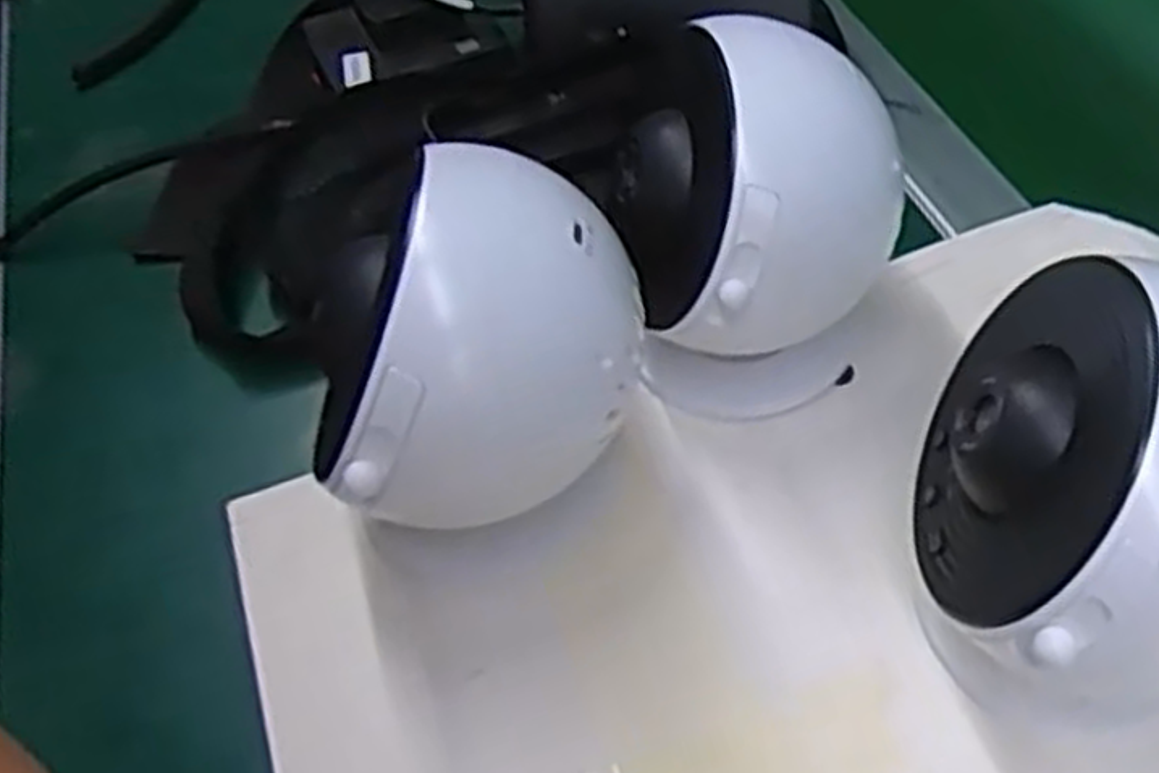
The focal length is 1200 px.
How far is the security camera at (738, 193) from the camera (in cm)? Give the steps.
Opposite edges: (748, 15), (748, 419)
Physical size ~ 13.2 cm
Apparent size = 419 - 15 = 404 px
Depth = focal length * physical size / apparent size = 1200 * 13.2 / 404 = 39.2 cm
